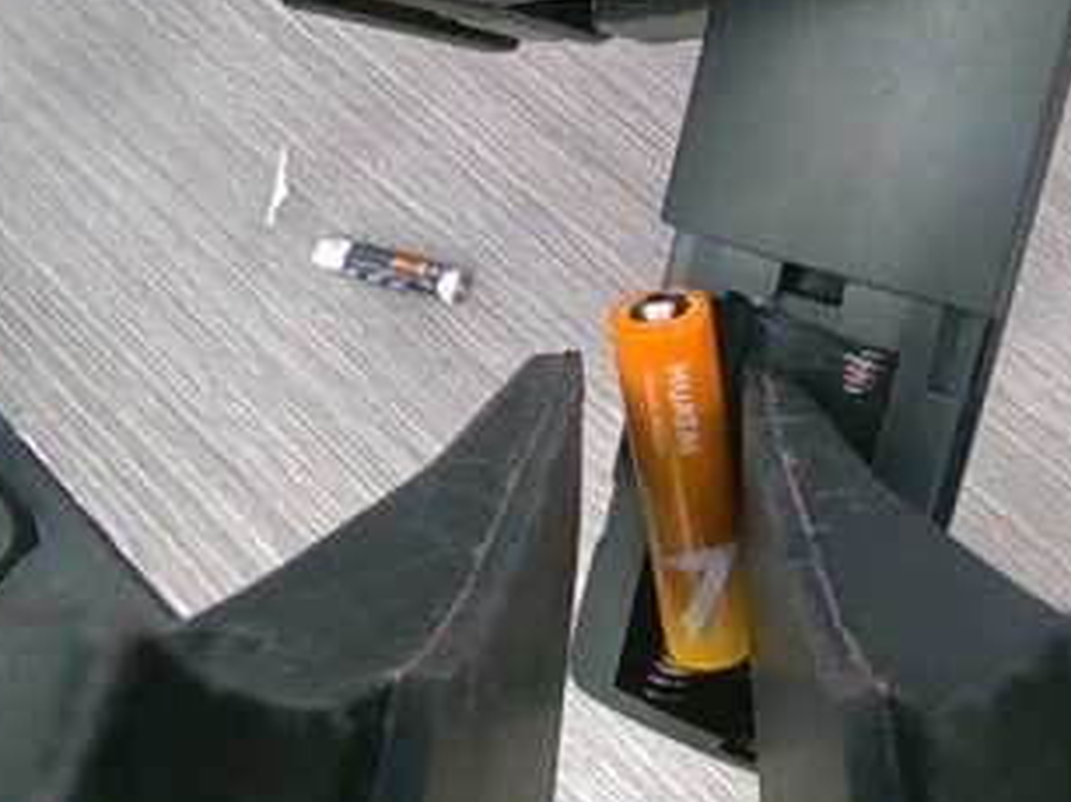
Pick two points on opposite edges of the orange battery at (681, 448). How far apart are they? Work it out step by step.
Real size ≈ 4.1 cm
Edge pixels: (659, 291), (713, 669)
Size in the image = √((713 - 659)² + (669 - 291)²) = 382 px
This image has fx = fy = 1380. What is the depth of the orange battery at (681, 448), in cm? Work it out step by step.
Distance = focal length × real size / size in the image = 1380 × 4.1 / 382 = 14.8 cm
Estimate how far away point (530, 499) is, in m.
0.10
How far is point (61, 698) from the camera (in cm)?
3.6
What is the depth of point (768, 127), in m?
0.14
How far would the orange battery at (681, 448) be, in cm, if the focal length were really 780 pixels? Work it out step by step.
Distance = focal length × real size / size in the image = 780 × 4.1 / 382 = 8.4 cm
